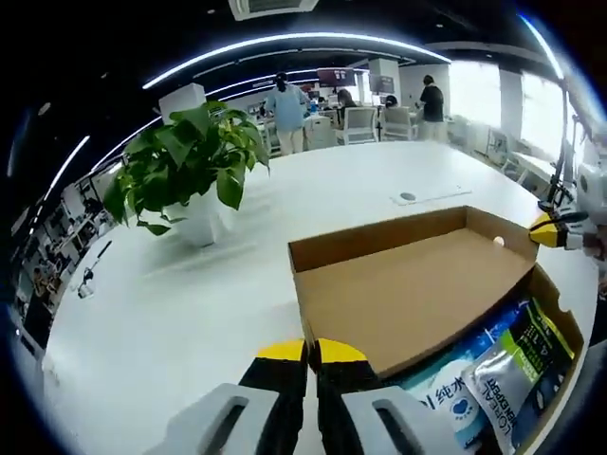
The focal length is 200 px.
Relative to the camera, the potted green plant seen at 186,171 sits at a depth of 10 inches.
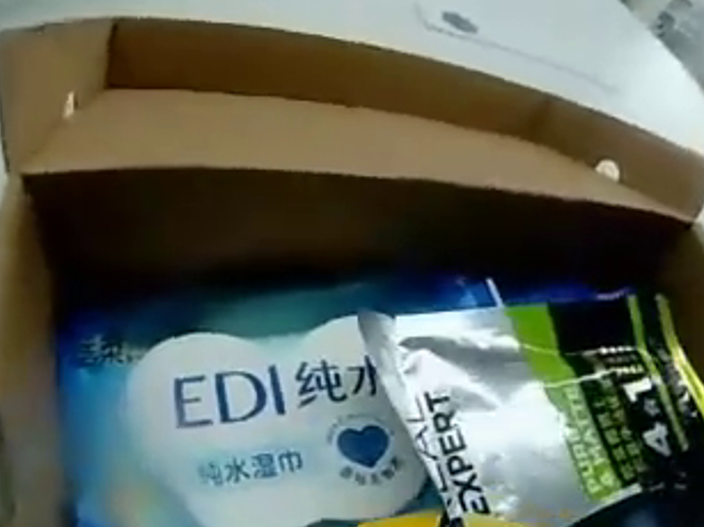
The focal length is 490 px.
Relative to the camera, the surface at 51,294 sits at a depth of 5 inches.
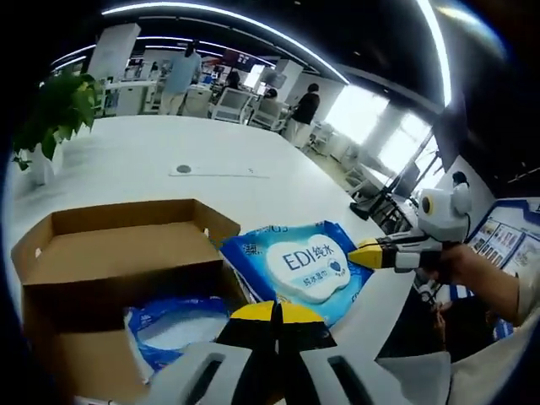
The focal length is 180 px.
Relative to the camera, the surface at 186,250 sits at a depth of 7 inches.
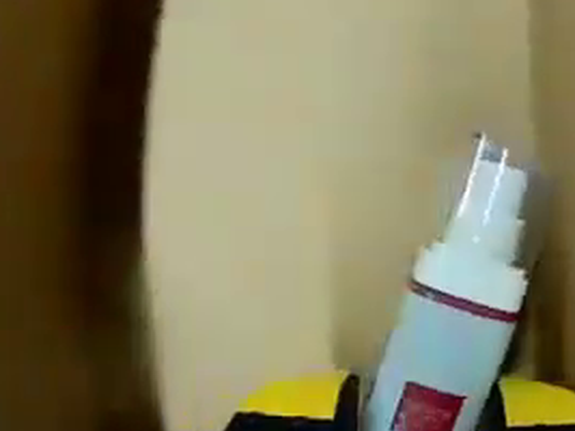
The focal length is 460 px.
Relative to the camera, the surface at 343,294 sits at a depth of 5 inches.
